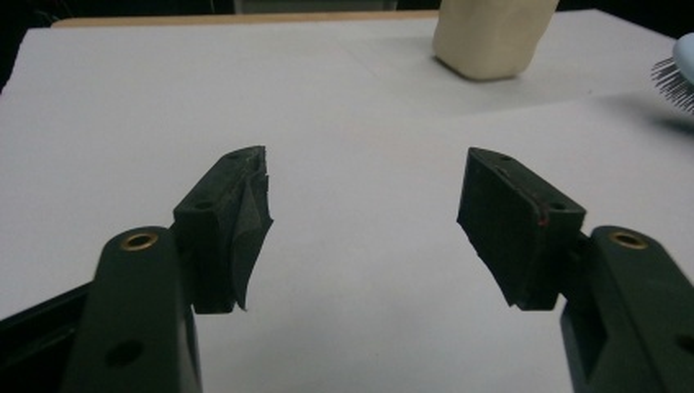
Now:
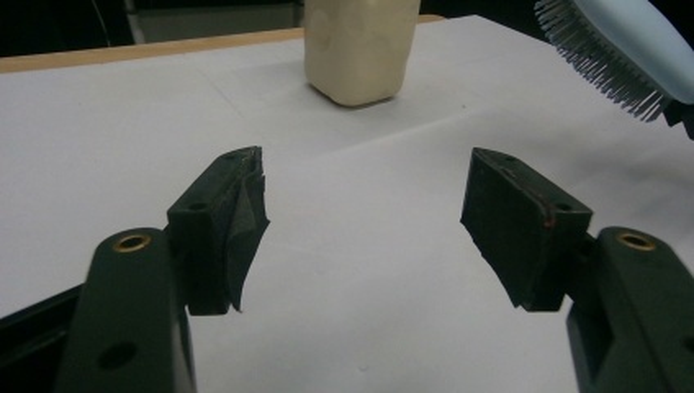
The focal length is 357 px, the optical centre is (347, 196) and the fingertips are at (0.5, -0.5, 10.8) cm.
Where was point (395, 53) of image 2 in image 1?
[530, 32]
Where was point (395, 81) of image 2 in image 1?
[524, 60]
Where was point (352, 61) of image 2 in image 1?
[490, 34]
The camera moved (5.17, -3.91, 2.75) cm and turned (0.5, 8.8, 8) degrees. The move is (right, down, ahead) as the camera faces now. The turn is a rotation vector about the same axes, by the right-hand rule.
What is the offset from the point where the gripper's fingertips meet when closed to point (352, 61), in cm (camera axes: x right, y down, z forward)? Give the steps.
Same point in image 1: (490, 34)
Lens distortion: small
With the camera's turn undone = (490, 34) rotated by (-0.5, -8.8, -8) degrees = (407, 31)
Shift in x = 407 - 352 = 55 px
Pixels from centre = 407 - 347 = 60 px
Depth = (focal length * move right - pixels from centre * move ahead) / shift = (357 * 5.17 - 60 * 2.75) / 55 = (1845.69 - 165) / 55 = 1680.69 / 55 = 30.6 cm
Right of the camera = (x - centre x) * depth / focal length = (352 - 347) * 30.6 / 357 = 0.4 cm
Down from the camera = (y - centre y) * depth / focal length = (61 - 196) * 30.6 / 357 = -11.6 cm
From the fingertips = (right, down, depth) - fingertips = (0.4, -11.6, 30.6) - (0.5, -0.5, 10.8) = (-0.1, -11.1, 19.8) cm
Between the fingers? no
